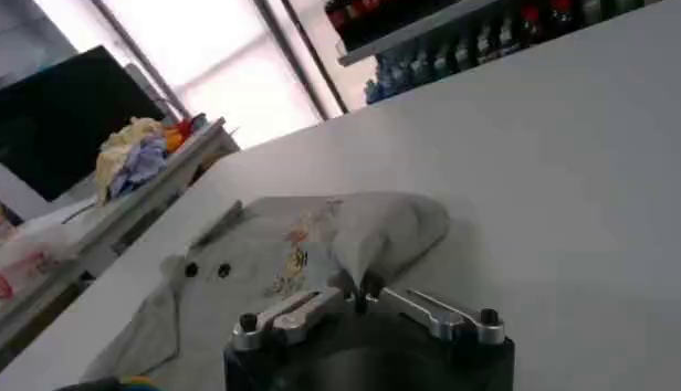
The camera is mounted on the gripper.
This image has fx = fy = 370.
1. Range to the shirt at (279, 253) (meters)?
0.36
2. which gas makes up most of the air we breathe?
nitrogen
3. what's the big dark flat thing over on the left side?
a black screen
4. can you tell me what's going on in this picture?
a gripper is reaching toward a piece of grey fabric on a white surface, with a shelf of bottles and a bright window in the background.
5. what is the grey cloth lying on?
the grey cloth is on a white tabletop.
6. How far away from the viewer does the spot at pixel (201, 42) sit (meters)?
2.41
